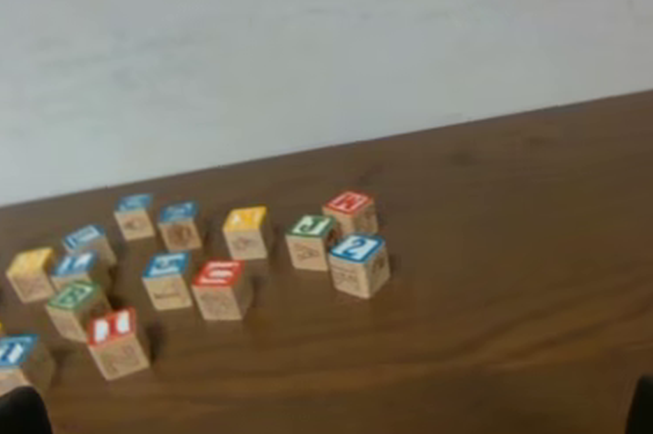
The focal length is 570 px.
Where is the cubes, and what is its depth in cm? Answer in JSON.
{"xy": [168, 274], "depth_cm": 40.2}
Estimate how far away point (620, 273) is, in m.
0.360
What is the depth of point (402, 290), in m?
0.385
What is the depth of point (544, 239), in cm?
40.4
